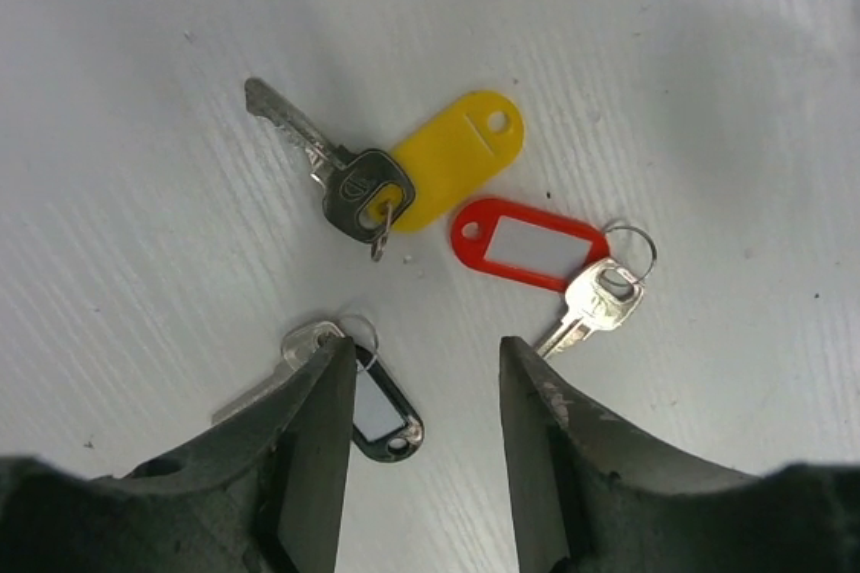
Hey, can you tell whether the gripper is left or right of the red-tagged key near x=532, y=243 in this picture?
left
The black-tagged key near x=384, y=411 is fixed in place; which horizontal direction should the red-tagged key near x=532, y=243 be shifted to reach it?
left
Along the camera's axes, how far is it from the black-tagged key near x=384, y=411 to the yellow-tagged key near x=440, y=179 in each of left/right, up/down and forward/back? Roughly is fine.
right 2 centimetres, up 7 centimetres, back 2 centimetres
Would the fingertips overshoot the red-tagged key near x=532, y=243 if the gripper advanced 7 centimetres?
yes
Starting at the red-tagged key near x=532, y=243 in the picture, would you move down or up to reach the black-tagged key near x=384, y=411?
down
